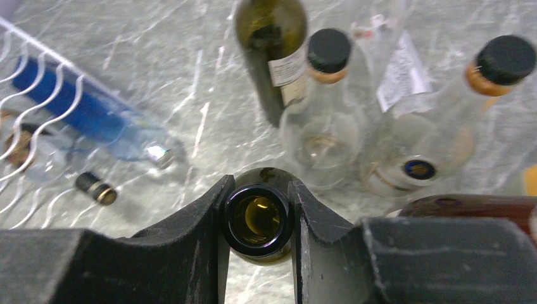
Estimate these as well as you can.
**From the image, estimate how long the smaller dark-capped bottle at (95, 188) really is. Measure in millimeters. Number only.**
61

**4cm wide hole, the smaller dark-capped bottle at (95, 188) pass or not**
Yes

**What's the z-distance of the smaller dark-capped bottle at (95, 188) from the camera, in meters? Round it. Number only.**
0.37

